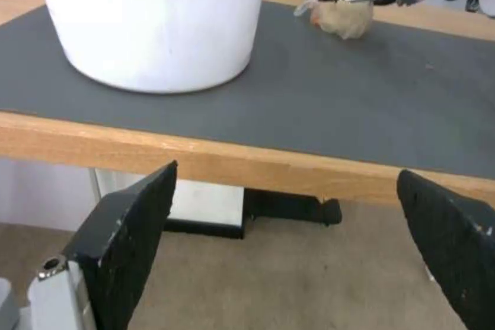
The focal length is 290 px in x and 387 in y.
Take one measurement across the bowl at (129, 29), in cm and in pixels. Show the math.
Real span ≈ 18.0 cm
Opposite edges: (55, 29), (256, 29)
Span in pixels = 256 - 55 = 201 px
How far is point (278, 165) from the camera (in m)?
0.232
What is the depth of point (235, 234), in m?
1.233
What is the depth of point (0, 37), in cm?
29.3
